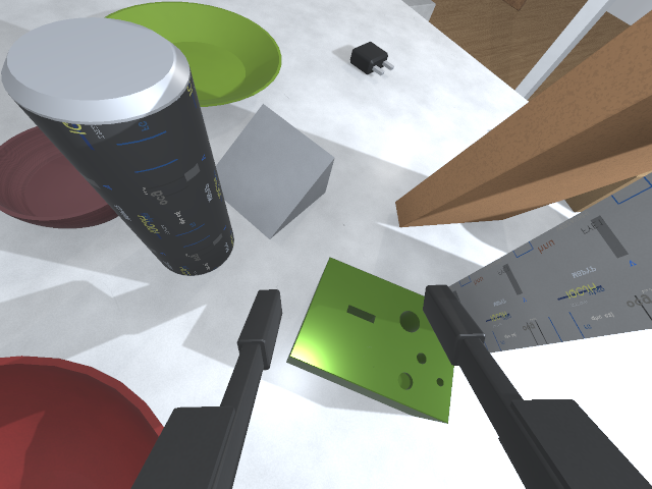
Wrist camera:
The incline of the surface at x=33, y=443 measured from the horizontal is 35°.
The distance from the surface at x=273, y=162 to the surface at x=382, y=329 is 15 centimetres.
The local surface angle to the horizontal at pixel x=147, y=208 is 90°.
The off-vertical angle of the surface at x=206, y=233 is 0°.
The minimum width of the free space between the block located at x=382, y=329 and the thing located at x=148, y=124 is 7 centimetres.
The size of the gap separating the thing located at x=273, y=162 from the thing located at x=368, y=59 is 19 centimetres.
